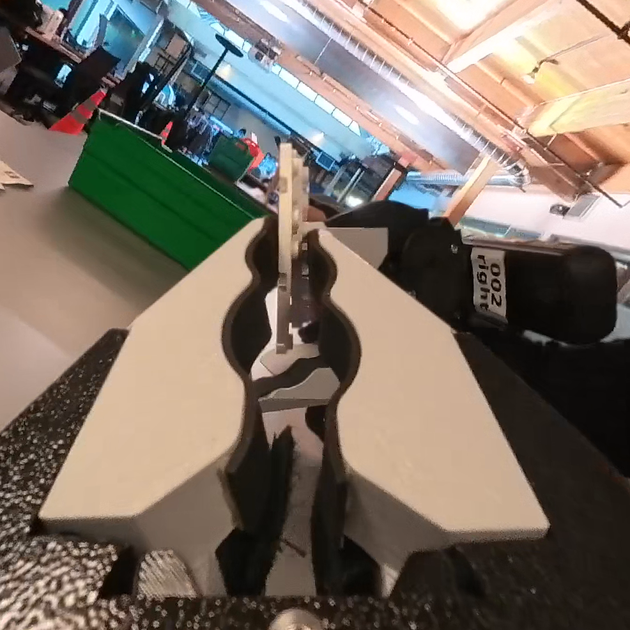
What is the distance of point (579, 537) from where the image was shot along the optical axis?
0.066m

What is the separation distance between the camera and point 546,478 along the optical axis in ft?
0.239

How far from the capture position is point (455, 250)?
294 millimetres

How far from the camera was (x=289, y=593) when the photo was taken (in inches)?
10.02

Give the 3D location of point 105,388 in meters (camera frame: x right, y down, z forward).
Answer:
(-0.034, 0.012, 0.082)

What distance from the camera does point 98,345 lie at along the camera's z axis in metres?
0.090

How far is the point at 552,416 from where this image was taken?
82 millimetres

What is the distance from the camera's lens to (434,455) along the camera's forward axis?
2.94 inches

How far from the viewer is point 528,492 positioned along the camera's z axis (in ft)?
0.233

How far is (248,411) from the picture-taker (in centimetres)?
7.9
